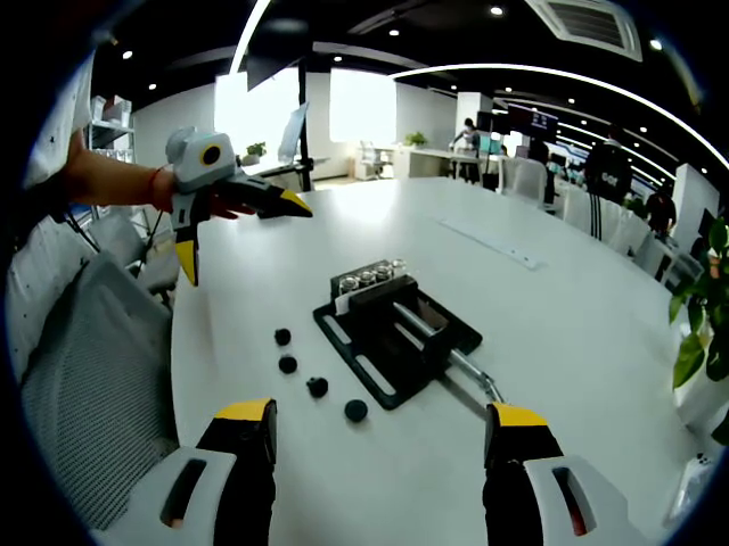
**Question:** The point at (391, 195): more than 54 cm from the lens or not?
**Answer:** yes

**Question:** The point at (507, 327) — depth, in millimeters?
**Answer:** Close to 275 mm.

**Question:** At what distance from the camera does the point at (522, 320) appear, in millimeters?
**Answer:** About 284 mm.

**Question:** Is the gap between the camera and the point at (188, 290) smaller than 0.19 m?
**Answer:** no

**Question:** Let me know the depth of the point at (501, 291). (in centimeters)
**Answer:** Around 33.6 cm.

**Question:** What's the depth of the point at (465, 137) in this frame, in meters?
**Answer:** Estimated at 3.558 m.

